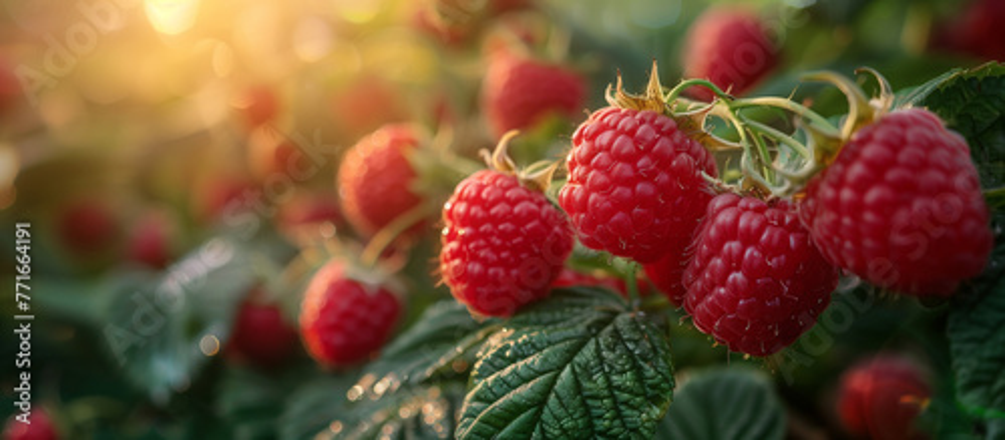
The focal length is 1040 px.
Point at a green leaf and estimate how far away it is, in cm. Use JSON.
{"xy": [177, 316], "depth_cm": 24.7}
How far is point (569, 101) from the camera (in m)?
0.24
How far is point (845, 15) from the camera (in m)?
0.24
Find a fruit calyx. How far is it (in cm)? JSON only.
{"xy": [523, 175], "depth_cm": 16.1}
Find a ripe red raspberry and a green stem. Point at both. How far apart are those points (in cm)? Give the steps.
Ripe red raspberry: pixel (901, 205), depth ≈ 11.7 cm
Green stem: pixel (788, 107), depth ≈ 12.7 cm
Offset across the image ≈ 1.6 cm
Depth offset = 12.7 − 11.7 = 1.0 cm
Total distance = √(offset across the image² + depth offset²) = √(1.6² + 1.0²) = 1.9 cm
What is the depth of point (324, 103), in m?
0.30
